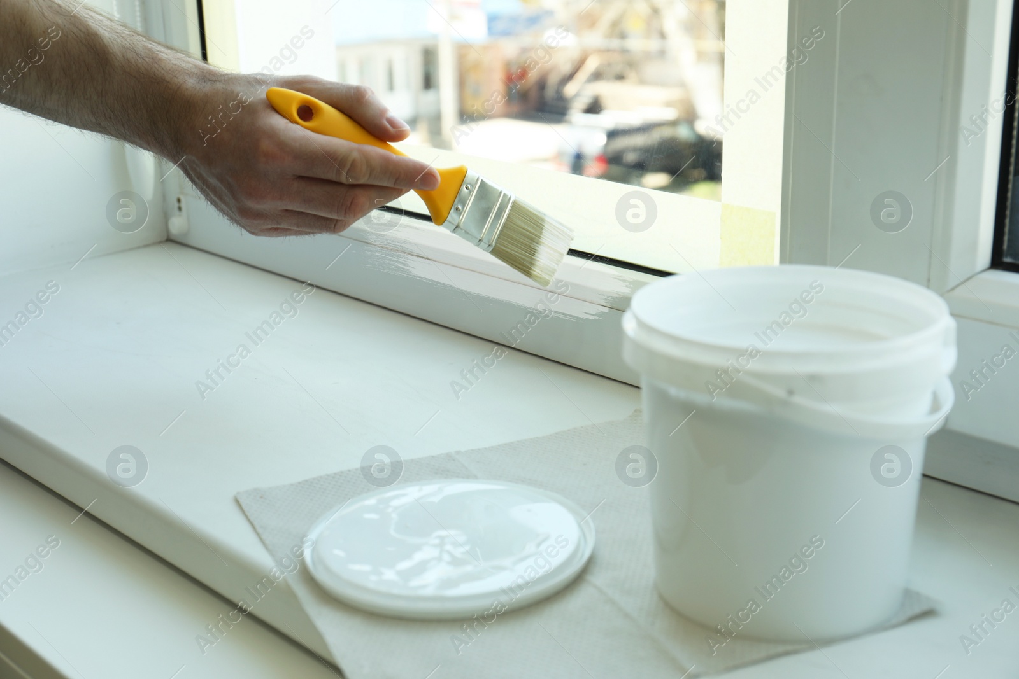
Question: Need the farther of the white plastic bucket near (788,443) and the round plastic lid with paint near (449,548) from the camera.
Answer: The round plastic lid with paint

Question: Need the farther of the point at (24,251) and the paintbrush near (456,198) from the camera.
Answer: The point at (24,251)

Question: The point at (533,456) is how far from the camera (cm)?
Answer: Roughly 93.6 centimetres

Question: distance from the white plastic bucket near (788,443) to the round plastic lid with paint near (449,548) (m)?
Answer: Roughly 0.223 metres

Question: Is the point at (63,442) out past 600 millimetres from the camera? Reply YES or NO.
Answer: YES

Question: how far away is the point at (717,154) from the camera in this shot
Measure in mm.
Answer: Roughly 1006 millimetres

